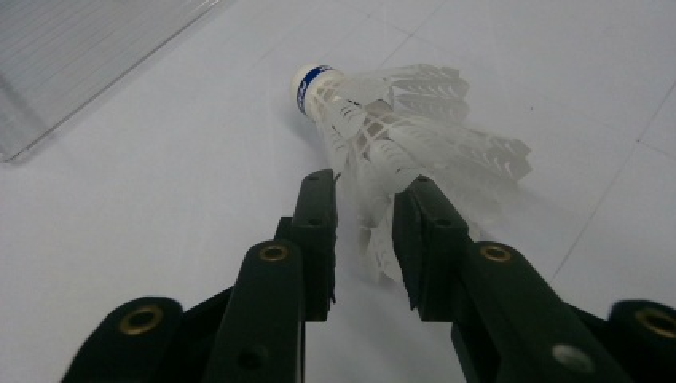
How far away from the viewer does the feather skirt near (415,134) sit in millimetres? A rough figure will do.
The feather skirt near (415,134) sits 117 millimeters from the camera.
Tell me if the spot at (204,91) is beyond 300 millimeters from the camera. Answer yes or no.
no
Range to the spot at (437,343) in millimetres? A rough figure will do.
Relative to the camera, the spot at (437,343) sits at a depth of 126 millimeters.
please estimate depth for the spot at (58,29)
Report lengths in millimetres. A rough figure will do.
The spot at (58,29) appears at a camera distance of 235 millimeters.
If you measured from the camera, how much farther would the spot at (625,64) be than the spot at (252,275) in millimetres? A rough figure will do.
Measured from the camera, the spot at (625,64) sits behind the spot at (252,275) by 104 millimeters.
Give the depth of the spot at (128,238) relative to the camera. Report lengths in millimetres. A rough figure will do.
Looking through the camera, the spot at (128,238) is about 161 millimeters away.
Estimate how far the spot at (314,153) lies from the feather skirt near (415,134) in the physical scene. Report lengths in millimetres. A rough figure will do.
In the real scene, the feather skirt near (415,134) and the spot at (314,153) are separated by 63 millimeters, point to point.
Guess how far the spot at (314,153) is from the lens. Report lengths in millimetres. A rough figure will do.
The depth of the spot at (314,153) is 168 millimeters.
